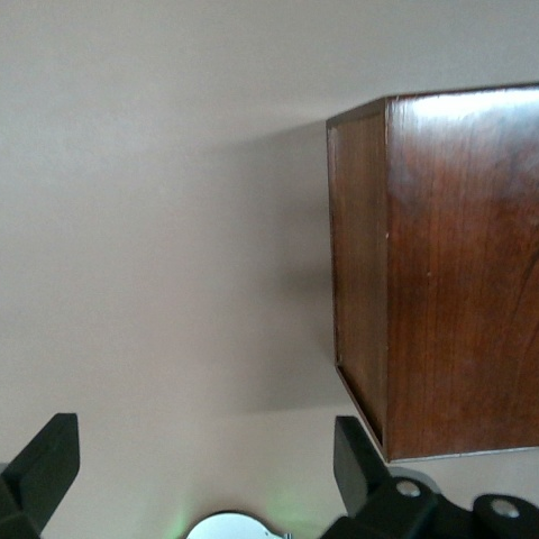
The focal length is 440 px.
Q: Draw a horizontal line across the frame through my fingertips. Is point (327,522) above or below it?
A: below
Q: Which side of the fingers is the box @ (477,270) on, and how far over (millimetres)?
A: 226 millimetres to the right
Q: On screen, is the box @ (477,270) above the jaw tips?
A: yes
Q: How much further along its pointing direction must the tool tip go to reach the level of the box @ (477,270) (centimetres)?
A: 22.4 centimetres
